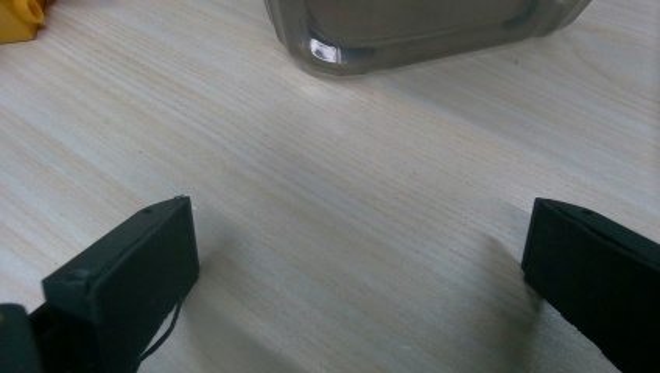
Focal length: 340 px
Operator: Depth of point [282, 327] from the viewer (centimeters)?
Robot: 9.0 cm.
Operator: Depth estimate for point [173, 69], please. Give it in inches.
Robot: 5.2 in.
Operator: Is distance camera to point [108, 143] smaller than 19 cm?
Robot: Yes.
